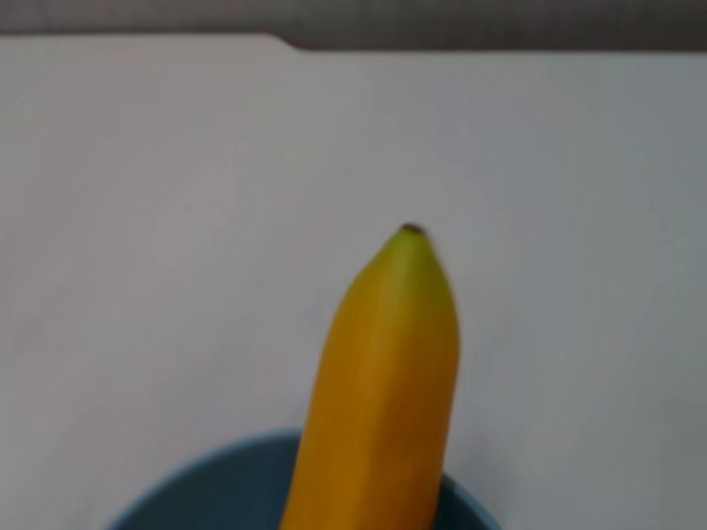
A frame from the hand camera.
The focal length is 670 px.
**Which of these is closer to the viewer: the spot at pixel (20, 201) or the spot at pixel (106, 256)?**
the spot at pixel (106, 256)

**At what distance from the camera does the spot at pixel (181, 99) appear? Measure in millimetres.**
543 mm

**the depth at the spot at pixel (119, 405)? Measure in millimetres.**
349 mm

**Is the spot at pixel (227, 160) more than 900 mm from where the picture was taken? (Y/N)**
N

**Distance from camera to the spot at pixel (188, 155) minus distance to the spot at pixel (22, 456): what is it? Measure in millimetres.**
147 mm

